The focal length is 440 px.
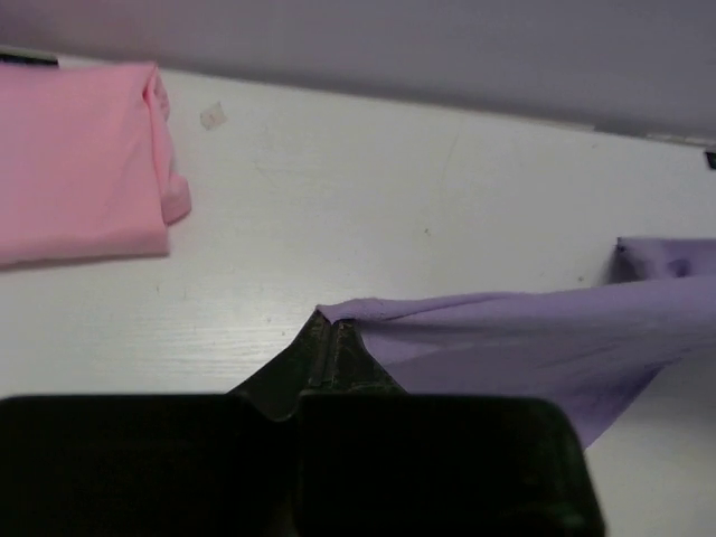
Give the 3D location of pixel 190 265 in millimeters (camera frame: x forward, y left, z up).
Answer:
(418, 151, 7)

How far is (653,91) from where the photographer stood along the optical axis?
0.558 m

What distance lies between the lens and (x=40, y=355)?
0.366 m

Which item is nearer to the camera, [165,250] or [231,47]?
[165,250]

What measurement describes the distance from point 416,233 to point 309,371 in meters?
0.412

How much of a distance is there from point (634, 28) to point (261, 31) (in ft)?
1.277

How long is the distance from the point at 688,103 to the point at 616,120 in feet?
0.278

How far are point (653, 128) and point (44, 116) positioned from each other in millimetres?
766

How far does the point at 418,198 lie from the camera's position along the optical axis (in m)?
0.505

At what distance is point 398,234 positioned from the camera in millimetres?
485

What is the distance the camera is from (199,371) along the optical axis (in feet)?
1.293

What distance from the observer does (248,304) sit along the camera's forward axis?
16.60 inches

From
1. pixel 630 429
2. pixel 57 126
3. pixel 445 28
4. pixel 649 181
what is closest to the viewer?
pixel 57 126

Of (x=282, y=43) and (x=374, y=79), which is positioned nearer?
(x=282, y=43)

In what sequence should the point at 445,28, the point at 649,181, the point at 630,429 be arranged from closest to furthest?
the point at 445,28 → the point at 630,429 → the point at 649,181

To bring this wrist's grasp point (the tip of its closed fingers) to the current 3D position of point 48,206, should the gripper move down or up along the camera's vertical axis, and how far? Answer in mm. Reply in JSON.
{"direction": "up", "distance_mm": 73}

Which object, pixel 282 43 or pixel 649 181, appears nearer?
pixel 282 43

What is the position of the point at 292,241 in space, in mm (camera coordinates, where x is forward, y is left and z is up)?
(451, 58, 32)

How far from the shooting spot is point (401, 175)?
0.506 metres

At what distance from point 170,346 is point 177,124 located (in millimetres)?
228

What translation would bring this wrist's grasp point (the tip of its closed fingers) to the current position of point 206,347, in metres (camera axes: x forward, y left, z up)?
(0.252, 0.126, -0.052)

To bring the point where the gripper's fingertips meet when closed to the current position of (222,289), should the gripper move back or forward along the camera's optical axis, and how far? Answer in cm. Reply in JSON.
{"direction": "forward", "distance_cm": 27.0}

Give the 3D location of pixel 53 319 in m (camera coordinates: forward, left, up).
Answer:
(0.375, 0.256, -0.040)

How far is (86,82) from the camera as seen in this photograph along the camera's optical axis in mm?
399

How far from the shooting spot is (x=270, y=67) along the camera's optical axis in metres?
0.486

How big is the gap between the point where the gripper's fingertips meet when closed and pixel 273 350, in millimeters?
281

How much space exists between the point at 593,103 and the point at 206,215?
1.683 ft
